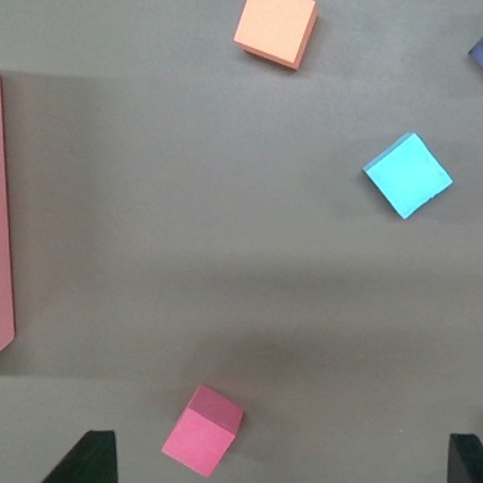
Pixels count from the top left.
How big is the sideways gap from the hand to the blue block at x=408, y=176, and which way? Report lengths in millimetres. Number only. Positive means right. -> 93
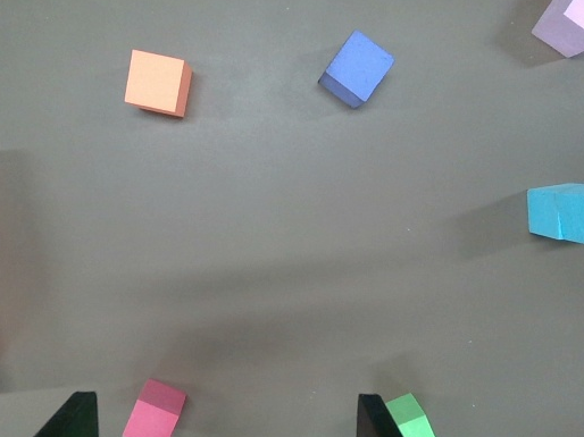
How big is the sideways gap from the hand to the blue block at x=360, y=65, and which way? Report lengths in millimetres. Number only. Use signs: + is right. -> 128
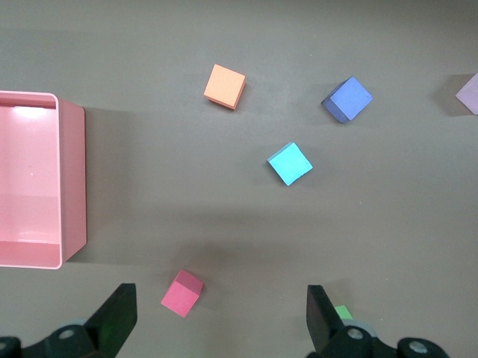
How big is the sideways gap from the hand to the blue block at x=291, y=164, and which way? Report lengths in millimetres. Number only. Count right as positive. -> 105
